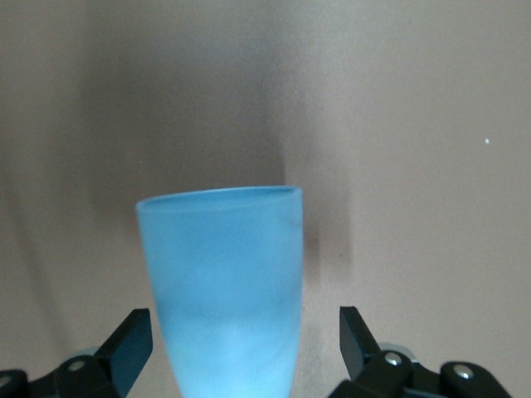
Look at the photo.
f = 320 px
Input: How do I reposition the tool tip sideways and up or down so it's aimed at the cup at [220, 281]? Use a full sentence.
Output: To point right at the cup at [220, 281], I need to shift 8 millimeters left and 31 millimeters up.
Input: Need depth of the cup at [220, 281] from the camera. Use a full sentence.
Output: The camera is separated from the cup at [220, 281] by 128 millimeters.
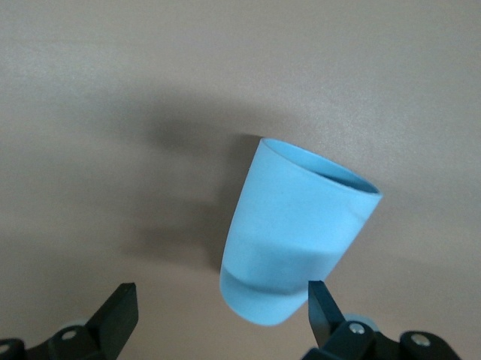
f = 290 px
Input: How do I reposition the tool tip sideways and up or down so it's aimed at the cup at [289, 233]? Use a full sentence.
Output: To point right at the cup at [289, 233], I need to shift 35 millimeters right and 34 millimeters up.
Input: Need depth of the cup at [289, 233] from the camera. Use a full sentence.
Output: The camera is separated from the cup at [289, 233] by 152 millimeters.
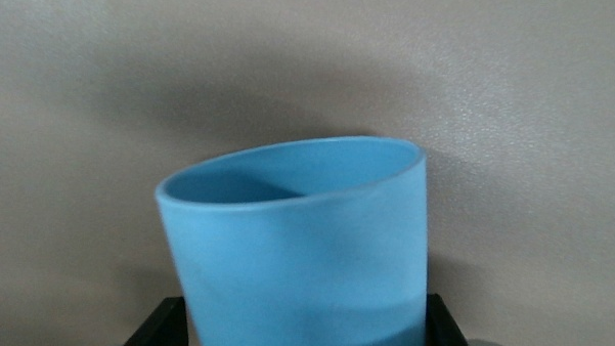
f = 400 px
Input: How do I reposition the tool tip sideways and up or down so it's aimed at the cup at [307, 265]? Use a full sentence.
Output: To point right at the cup at [307, 265], I need to shift 5 millimeters right and 43 millimeters up.
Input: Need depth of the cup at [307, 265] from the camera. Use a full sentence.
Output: The camera is separated from the cup at [307, 265] by 92 millimeters.
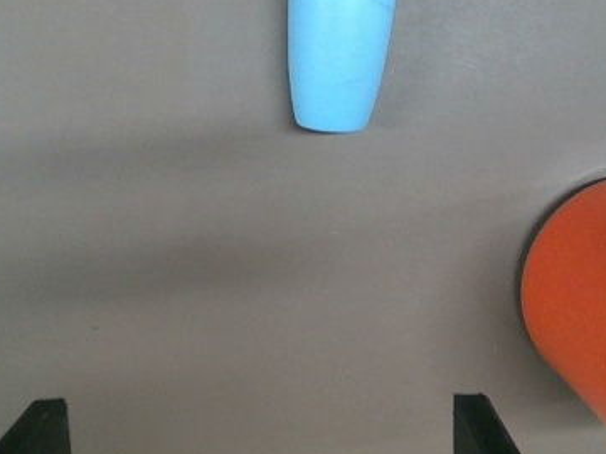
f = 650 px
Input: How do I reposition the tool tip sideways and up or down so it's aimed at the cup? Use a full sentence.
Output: To point right at the cup, I need to shift 38 millimeters right and 106 millimeters up.
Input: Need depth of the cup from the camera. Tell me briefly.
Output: The camera is separated from the cup by 445 millimeters.
